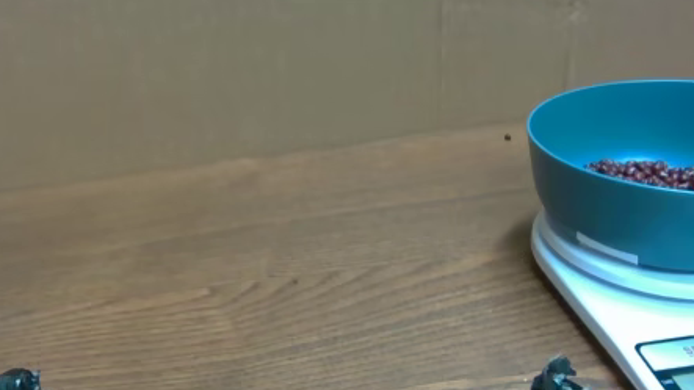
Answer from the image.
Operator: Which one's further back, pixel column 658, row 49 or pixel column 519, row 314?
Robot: Pixel column 658, row 49
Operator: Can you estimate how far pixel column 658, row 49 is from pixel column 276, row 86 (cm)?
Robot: 43.6 centimetres
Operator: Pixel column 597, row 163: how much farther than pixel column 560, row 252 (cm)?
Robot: 5.7 centimetres
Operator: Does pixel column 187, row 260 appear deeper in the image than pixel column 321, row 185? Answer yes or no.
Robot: No
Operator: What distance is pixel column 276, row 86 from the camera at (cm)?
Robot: 57.7 centimetres
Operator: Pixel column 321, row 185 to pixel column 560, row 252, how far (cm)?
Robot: 24.9 centimetres
